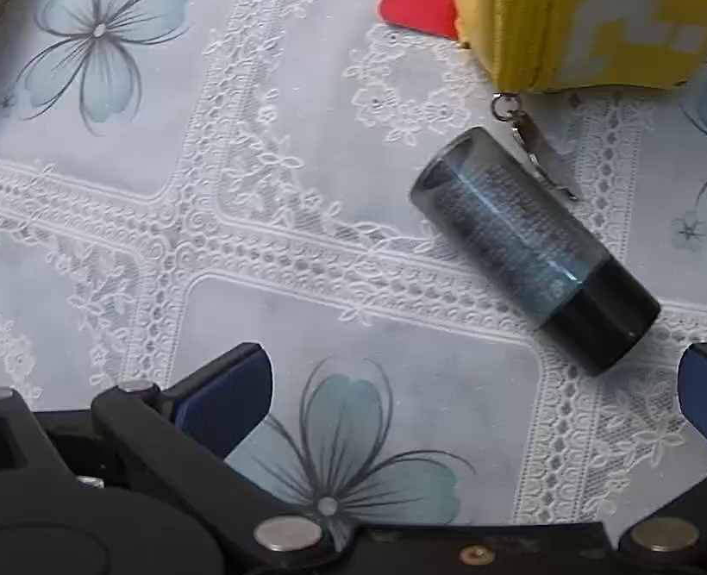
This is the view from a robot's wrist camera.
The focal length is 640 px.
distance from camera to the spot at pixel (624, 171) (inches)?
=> I'd estimate 7.0 inches.
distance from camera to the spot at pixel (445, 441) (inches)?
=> I'd estimate 7.0 inches.
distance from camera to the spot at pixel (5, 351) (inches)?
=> I'd estimate 8.2 inches.
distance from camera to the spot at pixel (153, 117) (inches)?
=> I'd estimate 8.2 inches.
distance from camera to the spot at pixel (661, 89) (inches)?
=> I'd estimate 6.5 inches.
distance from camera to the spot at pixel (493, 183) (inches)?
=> I'd estimate 6.2 inches.
